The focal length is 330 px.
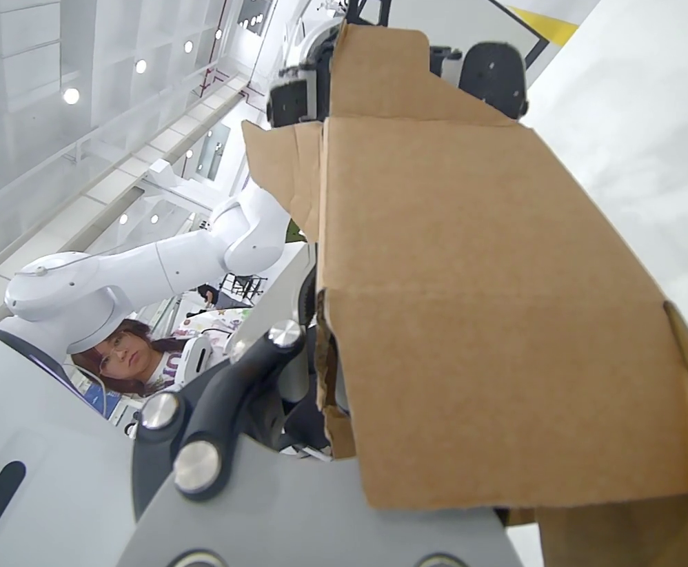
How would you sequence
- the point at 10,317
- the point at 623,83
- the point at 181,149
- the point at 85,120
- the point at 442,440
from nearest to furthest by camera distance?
the point at 442,440 → the point at 623,83 → the point at 10,317 → the point at 85,120 → the point at 181,149

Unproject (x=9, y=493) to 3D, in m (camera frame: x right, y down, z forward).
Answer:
(-0.306, 0.197, 0.288)

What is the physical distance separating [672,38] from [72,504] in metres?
0.726

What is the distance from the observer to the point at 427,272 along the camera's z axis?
7.3 cm

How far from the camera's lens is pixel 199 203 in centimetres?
514.5

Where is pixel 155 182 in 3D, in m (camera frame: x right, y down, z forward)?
(-3.001, -1.601, 4.909)

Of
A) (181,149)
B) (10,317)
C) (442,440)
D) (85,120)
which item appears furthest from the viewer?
(181,149)

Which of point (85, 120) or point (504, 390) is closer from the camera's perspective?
point (504, 390)

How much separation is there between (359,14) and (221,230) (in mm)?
361

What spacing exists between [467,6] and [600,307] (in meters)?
1.530

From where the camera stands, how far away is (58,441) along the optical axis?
1.109ft

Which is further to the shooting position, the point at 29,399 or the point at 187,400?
the point at 29,399

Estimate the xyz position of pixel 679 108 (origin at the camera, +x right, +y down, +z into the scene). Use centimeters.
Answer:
(27.2, -13.7, 22.8)

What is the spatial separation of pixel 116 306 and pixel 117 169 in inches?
218.84

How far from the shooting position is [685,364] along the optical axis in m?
0.066

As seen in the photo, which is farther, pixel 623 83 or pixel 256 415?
pixel 623 83

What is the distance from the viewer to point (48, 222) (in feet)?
13.177

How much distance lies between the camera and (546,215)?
88mm

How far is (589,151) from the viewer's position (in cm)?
30.2

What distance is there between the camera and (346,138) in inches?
4.20

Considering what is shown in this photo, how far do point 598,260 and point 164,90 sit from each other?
682.9 cm

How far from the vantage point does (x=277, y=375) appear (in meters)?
0.080

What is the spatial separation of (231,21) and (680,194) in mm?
7408
